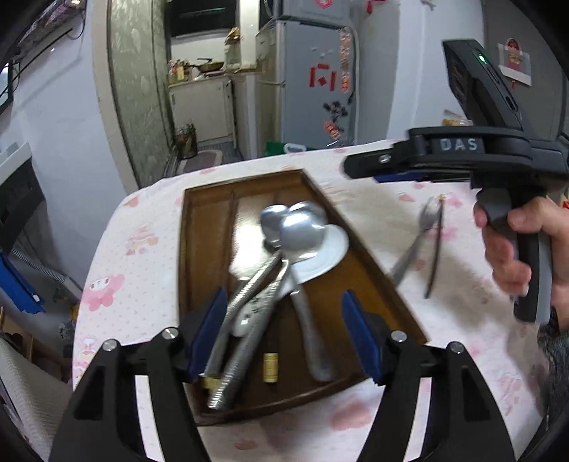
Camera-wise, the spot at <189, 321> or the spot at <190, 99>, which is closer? spot at <189, 321>
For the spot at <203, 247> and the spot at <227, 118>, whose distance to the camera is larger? spot at <227, 118>
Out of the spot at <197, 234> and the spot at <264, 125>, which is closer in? spot at <197, 234>
